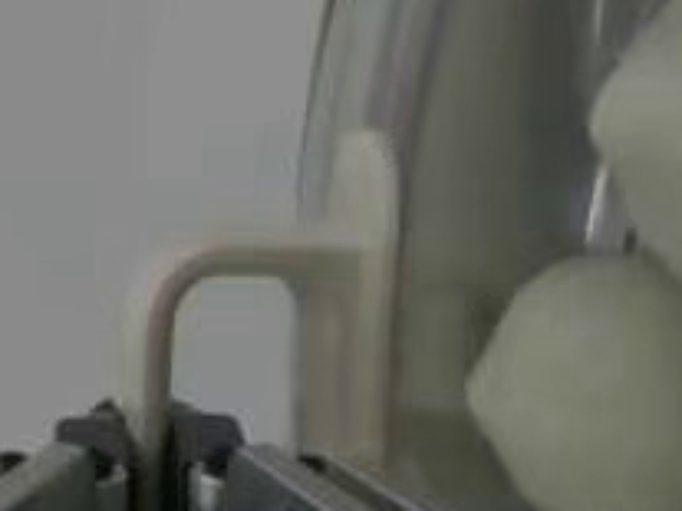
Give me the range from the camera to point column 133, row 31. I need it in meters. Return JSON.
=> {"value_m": 0.480}
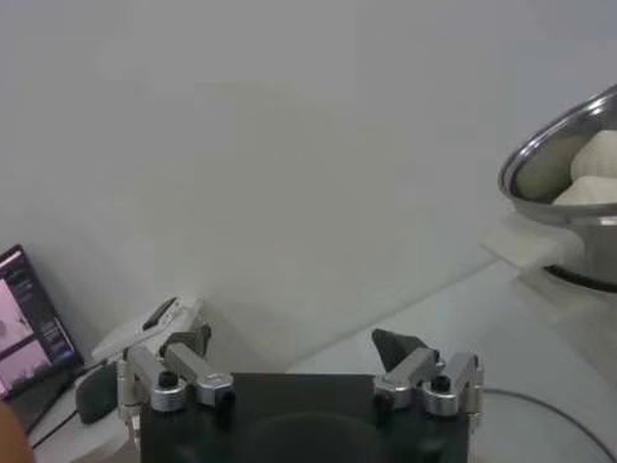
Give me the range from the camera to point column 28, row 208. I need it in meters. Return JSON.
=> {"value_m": 0.711}
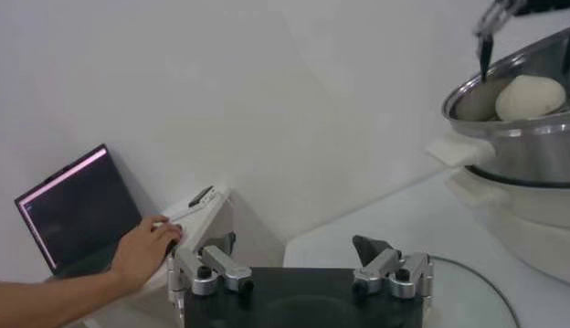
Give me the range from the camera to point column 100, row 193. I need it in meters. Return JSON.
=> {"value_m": 0.802}
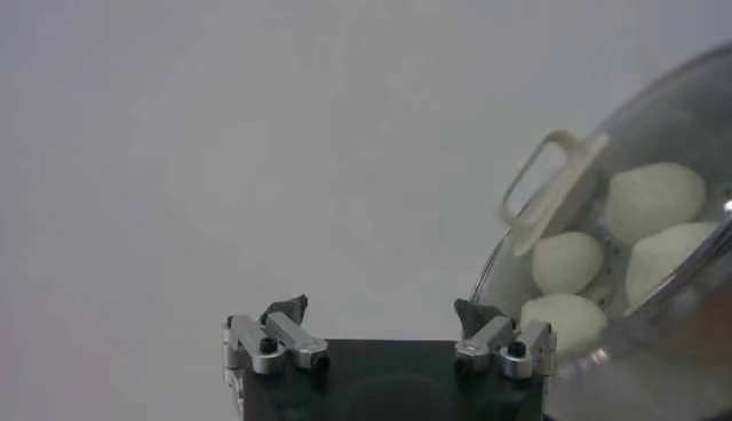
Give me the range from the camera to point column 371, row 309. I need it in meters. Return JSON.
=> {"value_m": 0.634}
